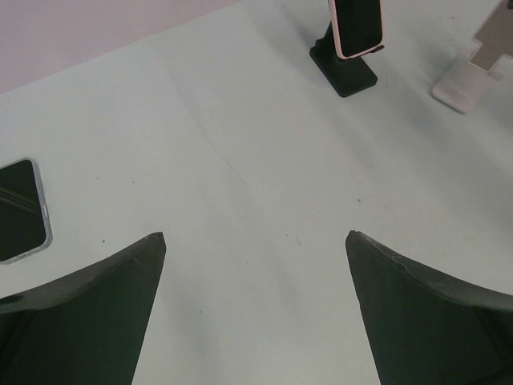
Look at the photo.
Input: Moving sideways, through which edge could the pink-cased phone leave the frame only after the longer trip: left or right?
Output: Left.
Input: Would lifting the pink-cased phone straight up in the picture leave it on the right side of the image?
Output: Yes.
